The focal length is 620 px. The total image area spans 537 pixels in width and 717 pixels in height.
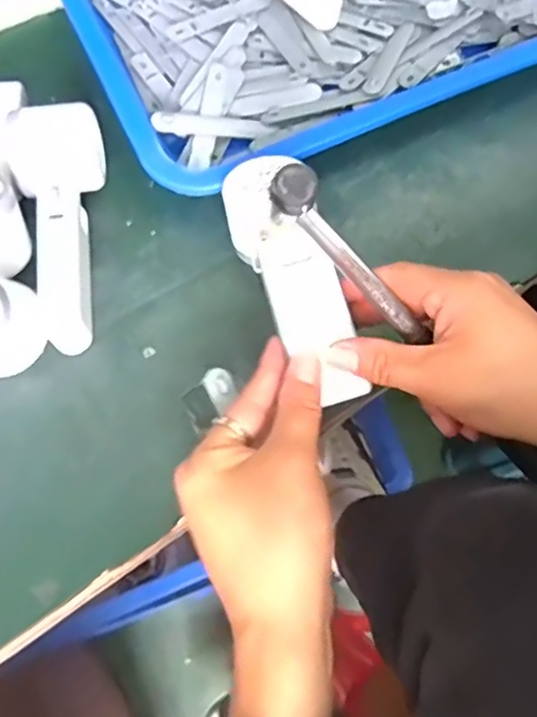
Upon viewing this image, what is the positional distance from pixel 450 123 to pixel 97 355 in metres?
0.32

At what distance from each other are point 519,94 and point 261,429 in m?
0.36

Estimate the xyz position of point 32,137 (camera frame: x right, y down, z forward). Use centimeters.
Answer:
(-15.4, -14.5, 39.9)

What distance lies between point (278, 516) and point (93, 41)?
14.25 inches

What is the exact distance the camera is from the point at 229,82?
1.477ft

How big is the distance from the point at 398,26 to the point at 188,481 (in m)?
0.40

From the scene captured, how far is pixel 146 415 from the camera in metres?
0.39

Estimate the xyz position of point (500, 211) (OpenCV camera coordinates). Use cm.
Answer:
(17.3, -10.9, 44.2)

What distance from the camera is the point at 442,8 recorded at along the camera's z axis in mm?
477

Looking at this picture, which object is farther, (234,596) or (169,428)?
(169,428)

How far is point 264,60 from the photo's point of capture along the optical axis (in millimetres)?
476

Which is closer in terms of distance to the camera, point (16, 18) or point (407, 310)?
point (407, 310)

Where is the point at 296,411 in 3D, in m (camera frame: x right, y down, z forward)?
(0.014, 0.025, 0.313)

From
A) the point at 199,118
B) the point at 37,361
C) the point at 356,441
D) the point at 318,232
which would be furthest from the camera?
the point at 356,441

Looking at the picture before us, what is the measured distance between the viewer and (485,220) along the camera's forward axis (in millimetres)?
439

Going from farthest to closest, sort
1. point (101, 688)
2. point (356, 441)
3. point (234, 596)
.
1. point (101, 688)
2. point (356, 441)
3. point (234, 596)

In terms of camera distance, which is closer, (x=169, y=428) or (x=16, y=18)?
(x=169, y=428)

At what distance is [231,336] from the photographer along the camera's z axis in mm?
412

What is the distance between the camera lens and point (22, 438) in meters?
0.38

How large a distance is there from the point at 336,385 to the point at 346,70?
0.878ft

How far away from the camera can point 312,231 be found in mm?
326

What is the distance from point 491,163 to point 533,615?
34.5 cm

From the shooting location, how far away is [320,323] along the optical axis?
1.129ft
